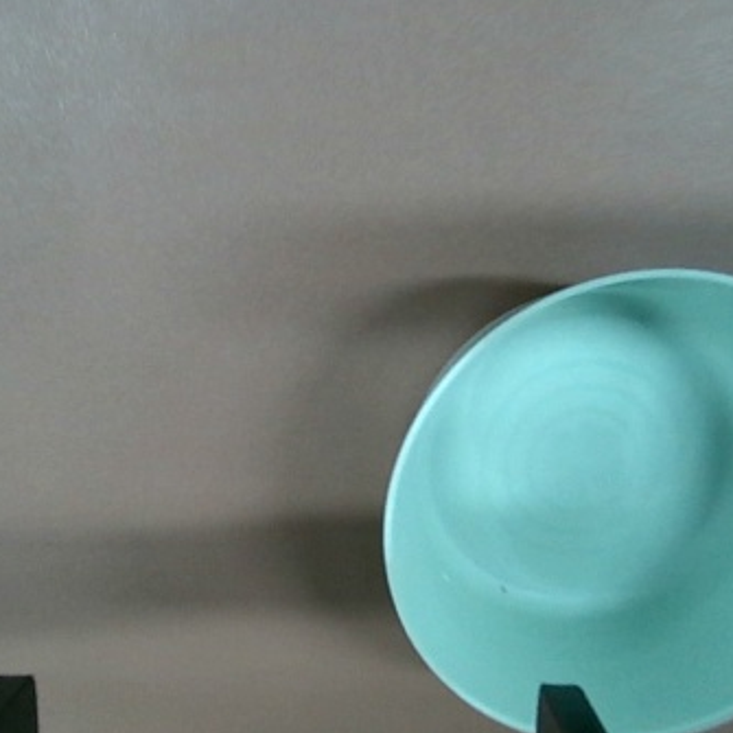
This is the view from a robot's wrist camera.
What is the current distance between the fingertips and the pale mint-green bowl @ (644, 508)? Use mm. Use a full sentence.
From the fingertips, the distance to the pale mint-green bowl comes to 128 millimeters.
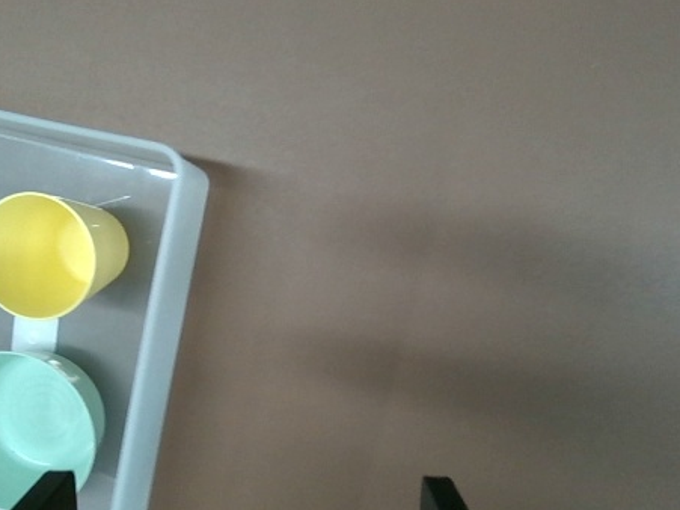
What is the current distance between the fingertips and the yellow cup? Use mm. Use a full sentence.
From the fingertips, the distance to the yellow cup comes to 305 millimeters.
